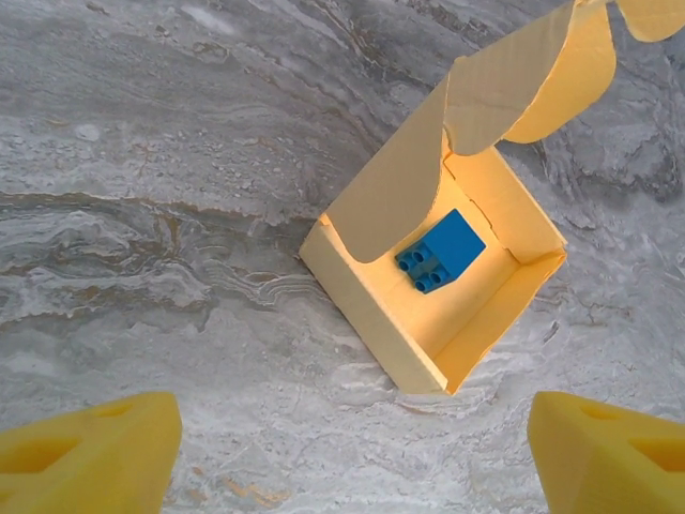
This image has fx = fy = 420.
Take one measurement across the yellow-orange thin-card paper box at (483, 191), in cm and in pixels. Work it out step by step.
Actual size ≈ 19.9 cm
Endpoints: (361, 335), (612, 42)
Apparent size = sqrt((612 - 361)^2 + (335 - 42)^2) = 386 px
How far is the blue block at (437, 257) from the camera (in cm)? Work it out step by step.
Actual size ≈ 4.8 cm
Endpoints: (411, 279), (472, 230)
Apparent size = sqrt((472 - 411)^2 + (279 - 230)^2) = 78 px
Depth = focal length * actual size / apparent size = 420 * 4.8 / 78 = 25.8 cm
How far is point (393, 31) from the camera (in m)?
0.349
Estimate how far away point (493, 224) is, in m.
0.314
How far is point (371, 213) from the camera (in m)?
0.166
